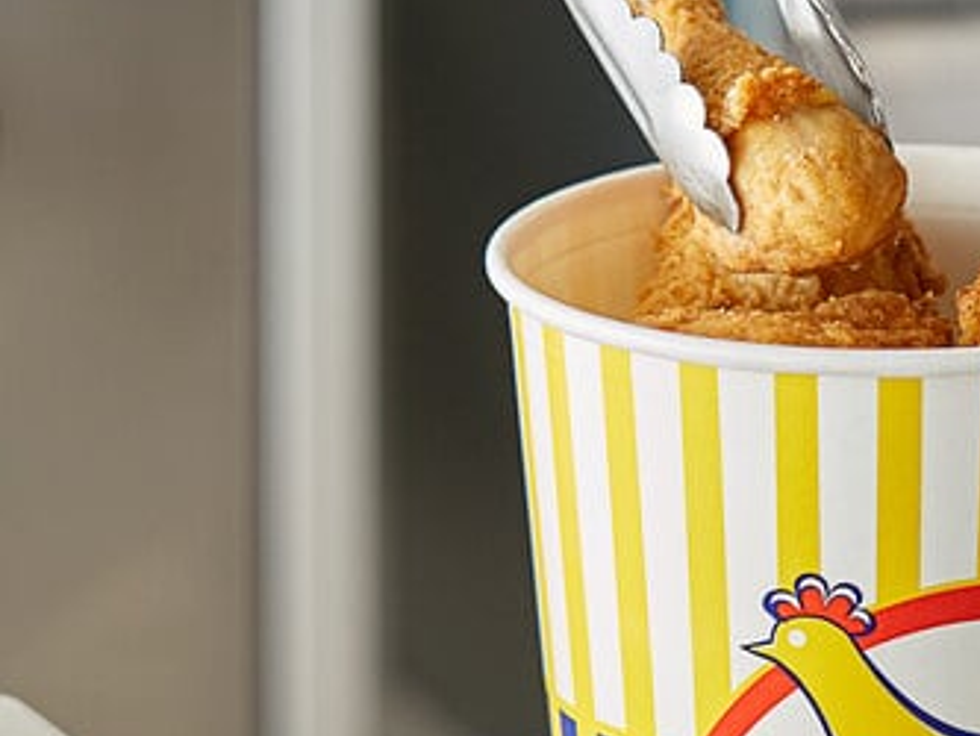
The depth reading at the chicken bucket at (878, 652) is 114.3 cm.
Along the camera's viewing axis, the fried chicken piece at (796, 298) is 118.5 cm out.
